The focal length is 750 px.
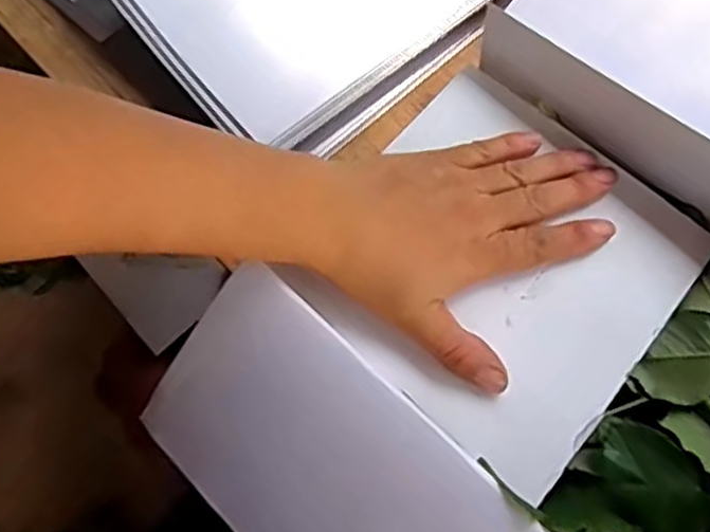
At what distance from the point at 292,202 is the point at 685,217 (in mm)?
201

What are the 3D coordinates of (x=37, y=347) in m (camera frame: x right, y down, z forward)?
(-0.545, 0.127, 1.360)

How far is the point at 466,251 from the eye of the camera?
1.123 ft

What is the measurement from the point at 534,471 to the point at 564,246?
99 mm

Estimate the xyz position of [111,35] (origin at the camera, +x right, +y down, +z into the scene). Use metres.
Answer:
(-0.185, -0.179, 0.558)

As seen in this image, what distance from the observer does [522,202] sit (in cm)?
35.8

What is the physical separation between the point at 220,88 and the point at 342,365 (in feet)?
0.89

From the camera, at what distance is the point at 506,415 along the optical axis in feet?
1.11

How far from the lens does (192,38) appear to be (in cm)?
53.7

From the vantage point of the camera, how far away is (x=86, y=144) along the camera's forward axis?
269 mm

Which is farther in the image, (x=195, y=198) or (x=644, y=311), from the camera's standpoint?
(x=644, y=311)

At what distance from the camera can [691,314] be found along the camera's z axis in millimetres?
349

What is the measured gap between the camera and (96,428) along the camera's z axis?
1.31 metres

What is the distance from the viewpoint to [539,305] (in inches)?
14.04

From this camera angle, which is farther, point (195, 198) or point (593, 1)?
point (593, 1)

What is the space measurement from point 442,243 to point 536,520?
0.12 m

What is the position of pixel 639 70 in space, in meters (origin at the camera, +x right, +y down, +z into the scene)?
(0.143, -0.099, 0.360)

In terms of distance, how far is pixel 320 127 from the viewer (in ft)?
1.68

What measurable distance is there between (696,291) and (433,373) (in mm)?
132

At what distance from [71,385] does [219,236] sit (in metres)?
1.11
